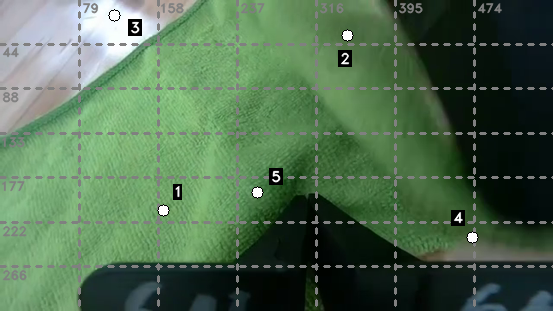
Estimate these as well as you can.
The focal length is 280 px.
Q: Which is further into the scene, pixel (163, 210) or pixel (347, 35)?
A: pixel (347, 35)
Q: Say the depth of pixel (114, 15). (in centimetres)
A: 22.5 cm
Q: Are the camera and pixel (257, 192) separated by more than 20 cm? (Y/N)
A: N
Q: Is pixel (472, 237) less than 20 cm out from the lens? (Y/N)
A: Y
